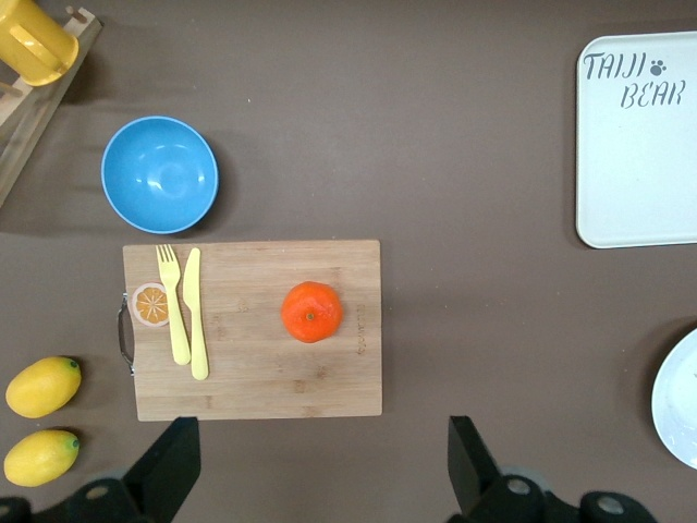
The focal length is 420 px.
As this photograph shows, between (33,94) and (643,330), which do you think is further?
(643,330)

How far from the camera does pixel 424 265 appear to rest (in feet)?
1.836

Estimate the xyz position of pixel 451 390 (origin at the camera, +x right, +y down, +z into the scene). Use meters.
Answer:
(0.137, 0.172, 0.579)

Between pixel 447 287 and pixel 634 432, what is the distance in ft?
1.127

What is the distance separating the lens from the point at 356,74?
53.2 centimetres

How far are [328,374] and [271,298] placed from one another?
0.414 ft

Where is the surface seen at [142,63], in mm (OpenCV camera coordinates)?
(-263, -254, 525)

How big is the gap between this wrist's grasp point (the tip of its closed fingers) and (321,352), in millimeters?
398

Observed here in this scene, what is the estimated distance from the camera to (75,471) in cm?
58.1

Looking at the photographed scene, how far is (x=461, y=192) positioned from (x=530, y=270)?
14.2 centimetres

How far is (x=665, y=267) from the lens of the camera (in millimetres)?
567

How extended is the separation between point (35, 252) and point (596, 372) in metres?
0.772

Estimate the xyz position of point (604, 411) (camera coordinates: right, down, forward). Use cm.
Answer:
(35.6, 20.4, 58.8)

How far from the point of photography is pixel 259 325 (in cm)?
55.2

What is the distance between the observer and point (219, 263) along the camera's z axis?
0.542m

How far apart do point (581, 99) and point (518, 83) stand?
0.275 feet

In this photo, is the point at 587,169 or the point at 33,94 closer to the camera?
the point at 33,94

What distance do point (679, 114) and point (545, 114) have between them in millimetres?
175

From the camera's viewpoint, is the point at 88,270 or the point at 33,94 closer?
the point at 33,94

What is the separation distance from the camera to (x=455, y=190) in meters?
0.550

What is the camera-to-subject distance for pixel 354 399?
566mm

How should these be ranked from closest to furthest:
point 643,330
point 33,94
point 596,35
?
point 33,94
point 596,35
point 643,330

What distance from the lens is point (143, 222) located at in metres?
0.505

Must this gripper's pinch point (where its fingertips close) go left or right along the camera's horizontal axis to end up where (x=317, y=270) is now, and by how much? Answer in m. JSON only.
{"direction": "left", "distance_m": 0.034}

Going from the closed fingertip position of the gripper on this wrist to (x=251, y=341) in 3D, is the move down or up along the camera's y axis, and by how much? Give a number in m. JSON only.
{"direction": "down", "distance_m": 0.037}

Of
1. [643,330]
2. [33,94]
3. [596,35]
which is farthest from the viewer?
[643,330]

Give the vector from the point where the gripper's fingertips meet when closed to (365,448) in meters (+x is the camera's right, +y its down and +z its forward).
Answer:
(0.029, 0.192, 0.421)
